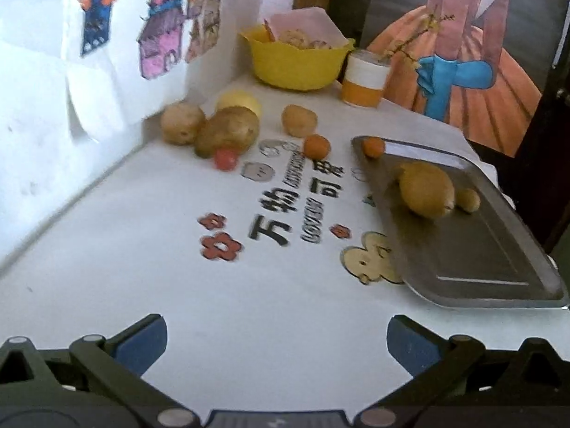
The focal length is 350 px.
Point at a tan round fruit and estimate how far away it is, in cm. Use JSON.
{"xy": [298, 119], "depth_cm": 42.1}
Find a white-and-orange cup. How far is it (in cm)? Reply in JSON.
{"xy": [365, 77], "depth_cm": 56.7}
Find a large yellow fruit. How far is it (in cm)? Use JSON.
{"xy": [236, 96], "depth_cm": 38.7}
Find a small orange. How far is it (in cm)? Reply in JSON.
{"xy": [316, 146], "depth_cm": 38.6}
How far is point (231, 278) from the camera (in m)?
0.231
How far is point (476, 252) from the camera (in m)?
0.308
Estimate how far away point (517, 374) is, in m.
0.064
